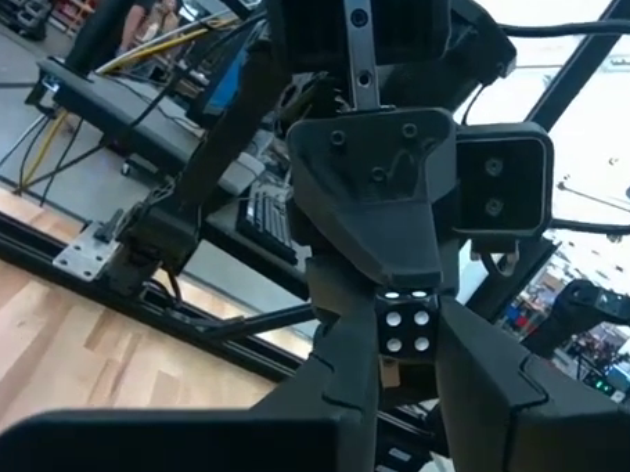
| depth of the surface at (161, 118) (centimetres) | 110.9 |
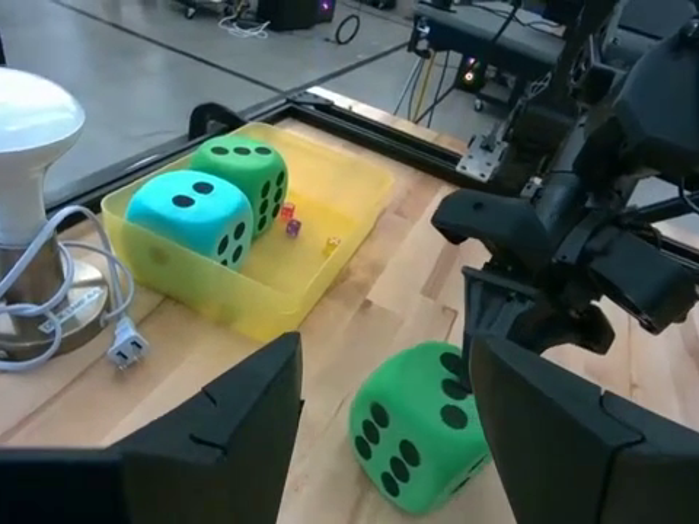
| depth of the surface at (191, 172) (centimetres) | 40.9 |
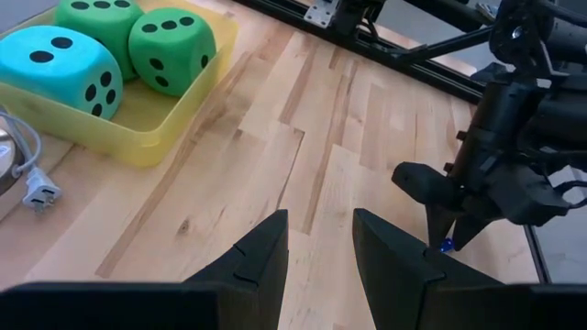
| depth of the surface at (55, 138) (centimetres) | 31.0 |
